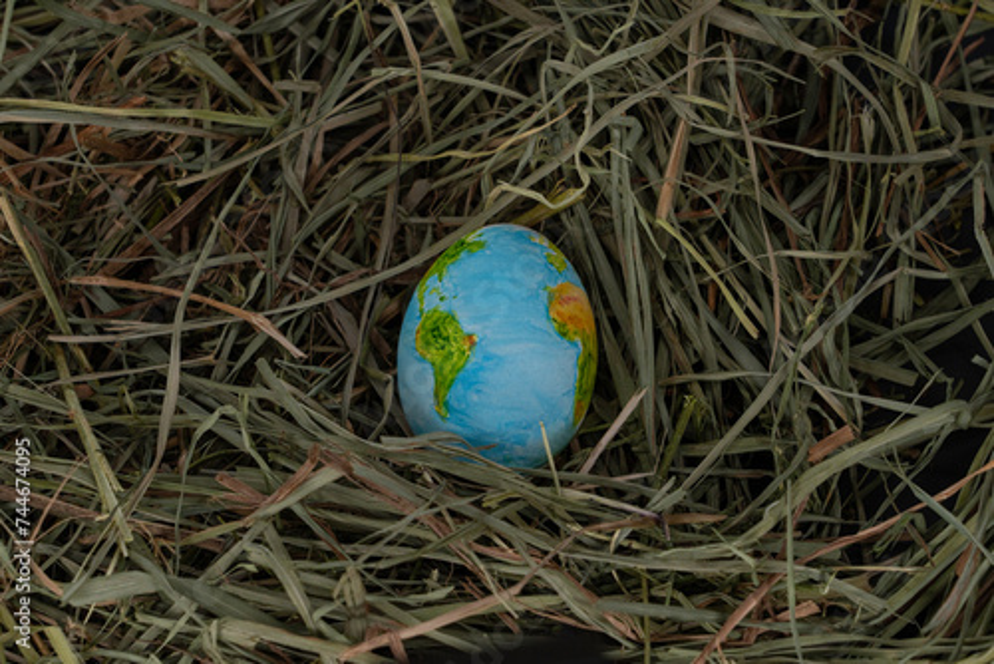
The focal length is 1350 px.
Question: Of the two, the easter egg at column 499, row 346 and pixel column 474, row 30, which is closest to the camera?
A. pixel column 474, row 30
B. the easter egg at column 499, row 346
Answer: B

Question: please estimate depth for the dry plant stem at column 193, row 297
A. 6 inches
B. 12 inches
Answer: B

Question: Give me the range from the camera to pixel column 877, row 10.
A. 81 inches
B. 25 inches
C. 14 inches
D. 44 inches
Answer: C

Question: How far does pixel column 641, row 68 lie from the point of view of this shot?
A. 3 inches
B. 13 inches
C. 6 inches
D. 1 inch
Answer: B

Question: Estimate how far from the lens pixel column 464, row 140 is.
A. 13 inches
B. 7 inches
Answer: A

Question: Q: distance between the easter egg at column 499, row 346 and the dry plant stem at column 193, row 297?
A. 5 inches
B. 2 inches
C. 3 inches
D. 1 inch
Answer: C

